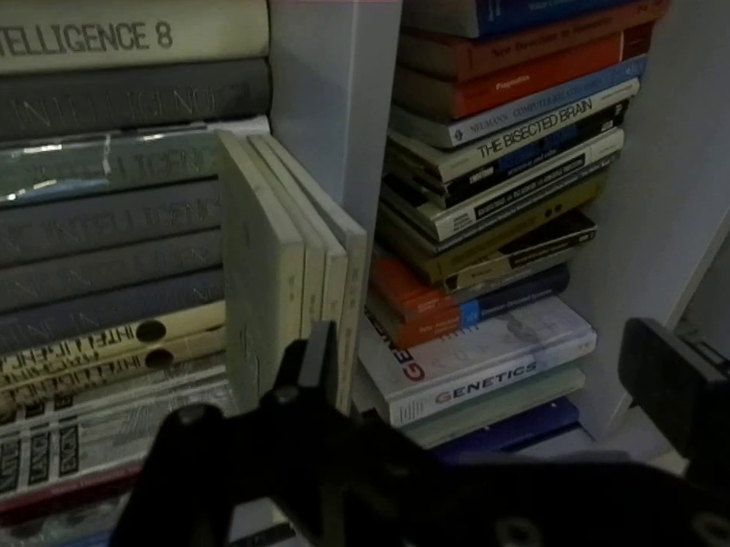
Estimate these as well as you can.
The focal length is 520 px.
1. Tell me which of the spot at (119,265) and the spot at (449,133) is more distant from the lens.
That would be the spot at (449,133).
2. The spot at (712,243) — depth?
Somewhere near 495 mm.
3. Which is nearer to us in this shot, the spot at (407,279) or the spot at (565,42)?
The spot at (565,42).
